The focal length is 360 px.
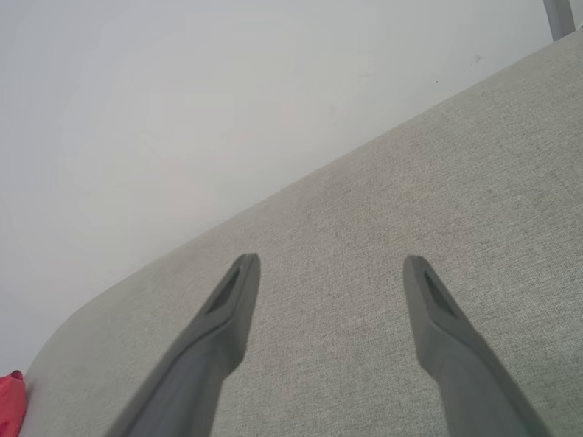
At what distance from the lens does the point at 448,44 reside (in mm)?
487

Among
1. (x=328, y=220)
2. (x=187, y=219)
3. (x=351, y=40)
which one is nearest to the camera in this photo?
(x=328, y=220)

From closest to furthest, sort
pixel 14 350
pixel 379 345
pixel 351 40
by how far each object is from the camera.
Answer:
pixel 379 345, pixel 351 40, pixel 14 350

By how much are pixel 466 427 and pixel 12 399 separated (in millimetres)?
591

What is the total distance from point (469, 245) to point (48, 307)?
1.008 m

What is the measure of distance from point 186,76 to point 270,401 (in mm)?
485

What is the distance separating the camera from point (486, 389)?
66mm

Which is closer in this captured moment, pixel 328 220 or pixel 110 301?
pixel 328 220

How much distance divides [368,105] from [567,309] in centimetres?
45.1

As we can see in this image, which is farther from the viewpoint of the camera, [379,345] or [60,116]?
[60,116]

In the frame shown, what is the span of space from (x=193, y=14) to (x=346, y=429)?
0.528 meters

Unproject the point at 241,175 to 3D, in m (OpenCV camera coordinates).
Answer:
(-0.087, -0.076, 0.655)

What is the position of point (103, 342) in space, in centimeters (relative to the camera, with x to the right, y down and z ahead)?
(-22.3, 14.8, 46.6)

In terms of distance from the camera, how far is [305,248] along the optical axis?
0.314m

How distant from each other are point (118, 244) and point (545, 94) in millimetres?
766

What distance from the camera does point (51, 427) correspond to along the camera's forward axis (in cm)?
40.4

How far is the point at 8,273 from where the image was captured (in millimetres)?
867

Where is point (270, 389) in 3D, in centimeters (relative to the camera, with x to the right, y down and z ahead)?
(-1.2, 10.7, 23.8)

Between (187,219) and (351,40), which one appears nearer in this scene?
(351,40)

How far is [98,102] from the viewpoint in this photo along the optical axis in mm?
599

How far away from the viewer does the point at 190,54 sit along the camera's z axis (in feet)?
1.767

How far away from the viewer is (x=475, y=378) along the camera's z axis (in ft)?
0.226

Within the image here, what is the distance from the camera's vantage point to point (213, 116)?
1.945ft
